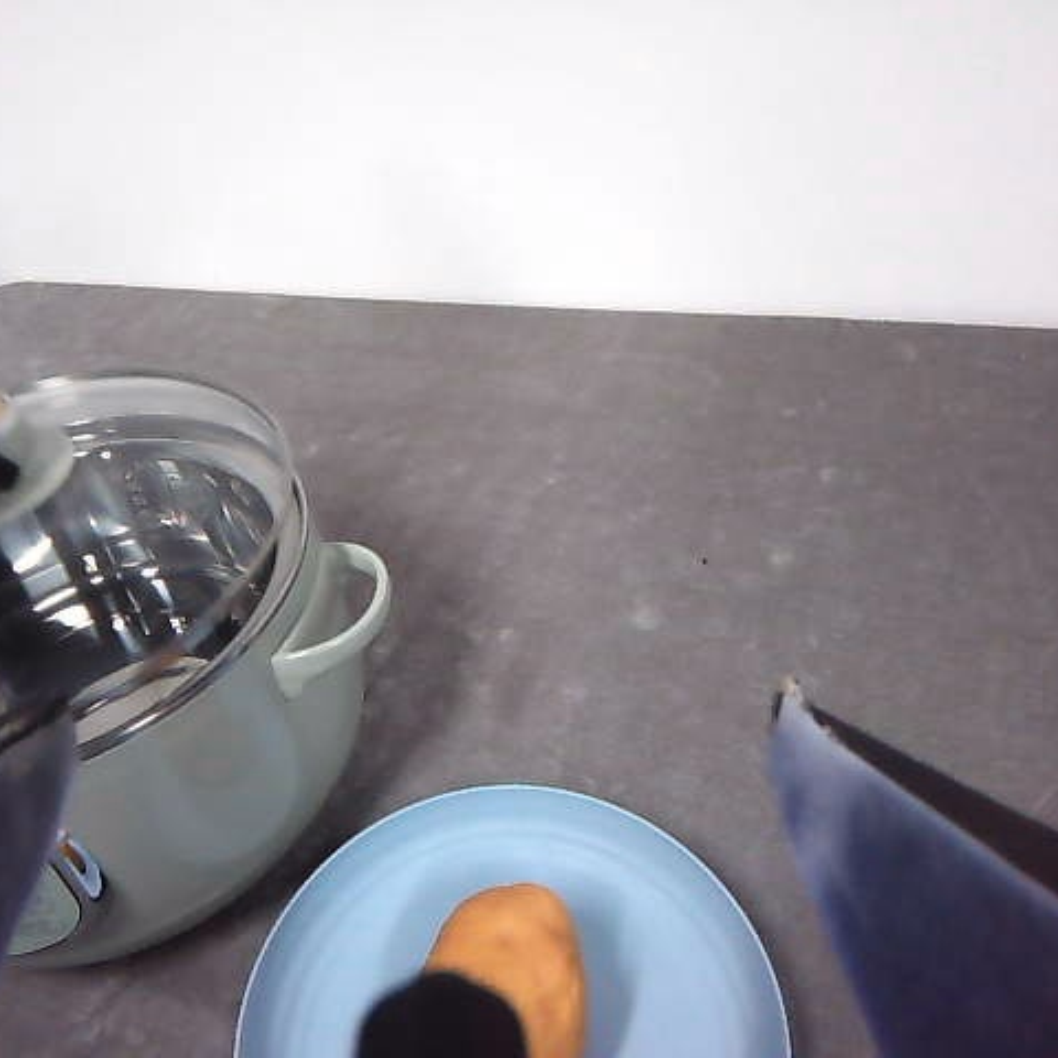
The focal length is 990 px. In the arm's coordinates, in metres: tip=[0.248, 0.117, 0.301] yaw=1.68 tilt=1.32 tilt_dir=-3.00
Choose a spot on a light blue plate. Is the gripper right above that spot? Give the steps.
Light blue plate: pixel (675, 957)
Going straight down, the gripper lands: below the image
Offset right in the image ≈ 0.069 m
Offset up in the image ≈ 0.127 m
Image right, in the arm's axes = (cos(yaw), sin(yaw)) = (cos(1.68), sin(1.68)) = (-0.109, 0.994)
Image up, in the arm's axes = (-sin(yaw), cos(yaw)) = (-0.994, -0.109)
Move = offset right × image right + offset up × image up = 0.069 × (-0.109, 0.994) + 0.127 × (-0.994, -0.109) = (-0.134, 0.055) m
Target = tip + move = (0.248, 0.117) + (-0.134, 0.055) = (0.114, 0.172) m
Distance to move = √((-0.134)² + 0.055²) = 0.145 m
Lined up (within 0.02 m)? 0.145 ≥ 0.02, so no
